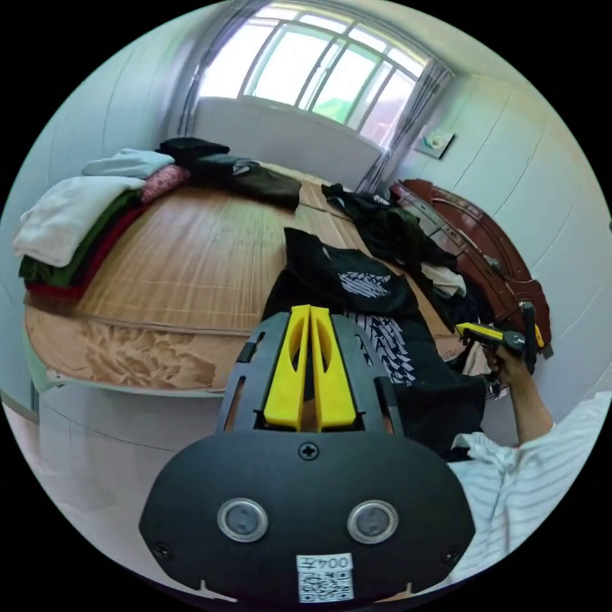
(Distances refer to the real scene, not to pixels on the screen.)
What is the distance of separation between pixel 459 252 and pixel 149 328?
2.01 m

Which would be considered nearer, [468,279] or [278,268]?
[278,268]

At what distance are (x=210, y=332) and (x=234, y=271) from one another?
18.5 cm

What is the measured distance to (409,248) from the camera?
2.830 ft

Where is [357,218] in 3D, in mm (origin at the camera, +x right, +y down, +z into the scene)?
(310, -585, 1009)

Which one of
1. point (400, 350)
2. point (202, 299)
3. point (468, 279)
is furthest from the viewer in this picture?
point (468, 279)

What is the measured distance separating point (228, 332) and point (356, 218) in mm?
1030

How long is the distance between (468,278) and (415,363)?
1029mm

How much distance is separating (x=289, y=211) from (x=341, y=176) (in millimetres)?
2223

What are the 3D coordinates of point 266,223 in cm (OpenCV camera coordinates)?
(-16.1, -34.1, 63.3)

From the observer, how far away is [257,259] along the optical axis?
19.33 inches

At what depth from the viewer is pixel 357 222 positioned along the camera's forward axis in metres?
1.01

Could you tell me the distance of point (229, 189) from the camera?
0.69m

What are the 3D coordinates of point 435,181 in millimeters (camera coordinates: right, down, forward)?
(1585, -1635, 1547)

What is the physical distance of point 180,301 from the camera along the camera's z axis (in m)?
0.33

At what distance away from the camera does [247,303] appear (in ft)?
1.28

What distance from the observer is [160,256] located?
365 mm

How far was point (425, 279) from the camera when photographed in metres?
0.87

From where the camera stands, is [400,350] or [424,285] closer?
[400,350]

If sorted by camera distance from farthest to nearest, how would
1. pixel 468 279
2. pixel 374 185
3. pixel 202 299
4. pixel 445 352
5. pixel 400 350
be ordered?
pixel 374 185 → pixel 468 279 → pixel 445 352 → pixel 400 350 → pixel 202 299

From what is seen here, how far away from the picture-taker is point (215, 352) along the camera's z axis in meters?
0.33

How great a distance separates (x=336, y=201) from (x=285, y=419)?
1274 mm

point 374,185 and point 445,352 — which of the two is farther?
point 374,185
